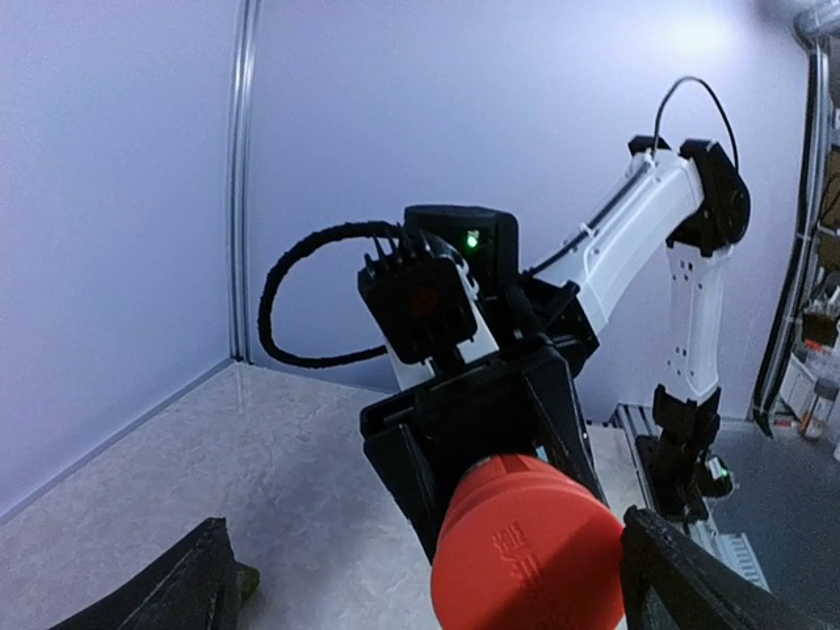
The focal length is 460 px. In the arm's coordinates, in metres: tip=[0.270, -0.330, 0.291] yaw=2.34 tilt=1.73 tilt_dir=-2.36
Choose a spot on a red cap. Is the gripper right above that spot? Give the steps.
Red cap: at (529, 545)
Where the gripper would land: (424, 579)
Offset right in the image ≈ 0.024 m
Offset up in the image ≈ 0.003 m
Image right, in the arm's axes = (cos(yaw), sin(yaw)) = (cos(2.34), sin(2.34)) = (-0.696, 0.718)
Image up, in the arm's axes = (-sin(yaw), cos(yaw)) = (-0.718, -0.696)
Move = offset right * image right + offset up * image up = 0.024 * (-0.696, 0.718) + 0.003 * (-0.718, -0.696) = (-0.019, 0.015) m
New position = tip + move = (0.270, -0.330) + (-0.019, 0.015) = (0.251, -0.315) m
Distance to move = sqrt((-0.019)^2 + 0.015^2) = 0.024 m
Lined up (within 0.02 m)? 0.024 >= 0.02, so no
